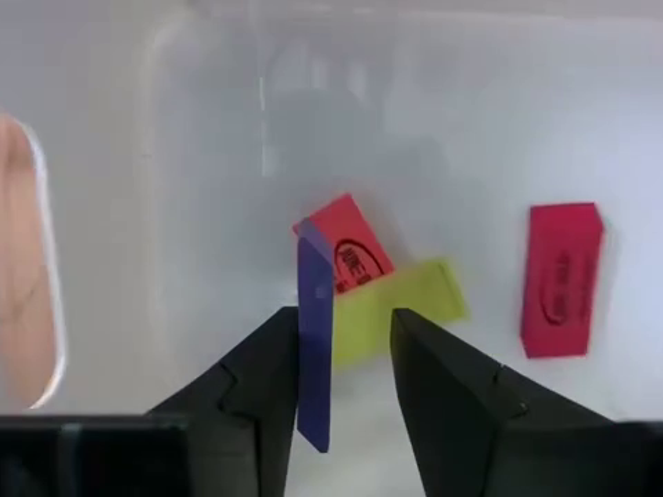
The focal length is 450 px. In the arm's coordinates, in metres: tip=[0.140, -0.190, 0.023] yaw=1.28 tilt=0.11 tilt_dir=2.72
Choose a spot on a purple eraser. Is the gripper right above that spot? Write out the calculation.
Purple eraser: at (312, 332)
Going straight down, the gripper lands at: (344, 292)
Error right in the picture: about -0.010 m
Error up in the picture: about 0.005 m (as if seen from straight overhead; perspective puts the point's pixel below the landing spot)
Picture right, in the arm's axes = (cos(yaw), sin(yaw)) = (cos(1.28), sin(1.28)) = (0.287, 0.958)
Picture up, in the arm's axes = (-sin(yaw), cos(yaw)) = (-0.958, 0.287)
Move = error right * picture right + error up * picture up = -0.010 * (0.287, 0.958) + 0.005 * (-0.958, 0.287) = (-0.008, -0.008) m
Target = tip + move = (0.140, -0.190) + (-0.008, -0.008) = (0.132, -0.198) m
Distance to move = sqrt((-0.008)^2 + (-0.008)^2) = 0.011 m
Lined up (within 0.02 m)? 0.011 < 0.02, so yes
